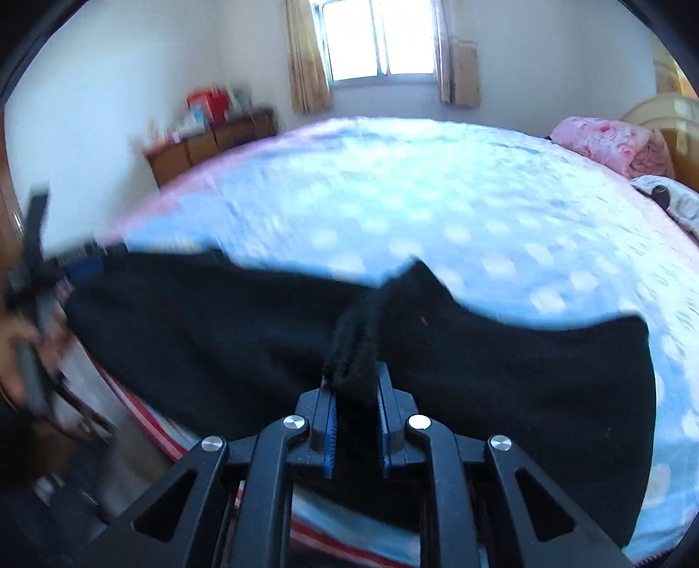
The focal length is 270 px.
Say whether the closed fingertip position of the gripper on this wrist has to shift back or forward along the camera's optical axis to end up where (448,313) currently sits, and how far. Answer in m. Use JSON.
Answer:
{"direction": "forward", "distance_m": 0.046}

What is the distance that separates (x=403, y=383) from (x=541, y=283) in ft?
0.522

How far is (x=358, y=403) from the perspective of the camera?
0.097 m

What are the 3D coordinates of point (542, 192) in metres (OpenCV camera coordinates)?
(0.326, -0.186, 0.347)

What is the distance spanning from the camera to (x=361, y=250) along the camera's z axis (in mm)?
259

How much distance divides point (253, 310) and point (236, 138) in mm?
2332

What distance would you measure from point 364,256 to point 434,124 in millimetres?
1172

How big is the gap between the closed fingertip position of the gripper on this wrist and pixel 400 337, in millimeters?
43

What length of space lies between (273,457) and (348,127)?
4.058 ft

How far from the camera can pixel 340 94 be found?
6.164 ft

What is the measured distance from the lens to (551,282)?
19.0 cm

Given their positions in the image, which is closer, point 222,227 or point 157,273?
point 157,273

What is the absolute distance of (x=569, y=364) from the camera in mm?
129

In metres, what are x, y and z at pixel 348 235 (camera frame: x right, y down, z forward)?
(-0.004, -0.070, 0.283)

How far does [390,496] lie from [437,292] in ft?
0.449

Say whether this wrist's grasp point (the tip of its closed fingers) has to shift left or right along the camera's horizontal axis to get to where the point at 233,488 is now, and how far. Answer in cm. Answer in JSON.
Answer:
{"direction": "left", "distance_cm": 3.6}

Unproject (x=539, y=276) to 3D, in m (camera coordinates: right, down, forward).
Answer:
(0.167, -0.021, 0.198)

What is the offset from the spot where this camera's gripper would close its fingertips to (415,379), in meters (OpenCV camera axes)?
(0.033, 0.007, 0.011)

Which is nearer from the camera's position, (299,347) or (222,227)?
(299,347)

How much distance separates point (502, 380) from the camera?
132mm

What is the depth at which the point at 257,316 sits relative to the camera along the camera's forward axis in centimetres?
19.5

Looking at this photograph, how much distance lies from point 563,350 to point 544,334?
0.064 feet

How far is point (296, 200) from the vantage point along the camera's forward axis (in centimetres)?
38.5

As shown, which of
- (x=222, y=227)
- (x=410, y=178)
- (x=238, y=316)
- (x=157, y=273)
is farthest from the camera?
(x=410, y=178)

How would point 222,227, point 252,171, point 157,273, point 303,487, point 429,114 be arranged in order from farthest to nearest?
1. point 429,114
2. point 252,171
3. point 222,227
4. point 157,273
5. point 303,487

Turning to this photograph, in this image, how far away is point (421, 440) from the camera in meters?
0.068

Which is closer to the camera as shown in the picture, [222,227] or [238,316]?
[238,316]
